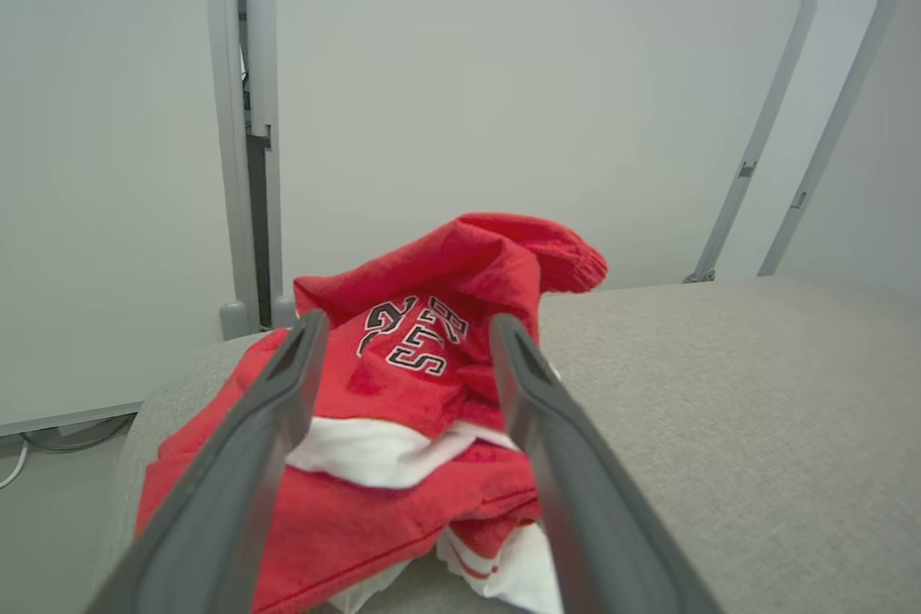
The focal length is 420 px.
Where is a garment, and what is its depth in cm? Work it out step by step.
Pixel: (406, 480)
Endpoints: (414, 557), (457, 219)
Span in pixels = √((457 − 414)² + (557 − 219)²) = 341 px
Actual span ≈ 12.4 cm
Distance from the camera = focal length × actual span / span in pixels = 420 × 12.4 / 341 = 15.3 cm
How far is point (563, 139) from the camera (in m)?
0.731
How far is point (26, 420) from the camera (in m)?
0.603
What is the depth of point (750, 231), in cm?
99.8
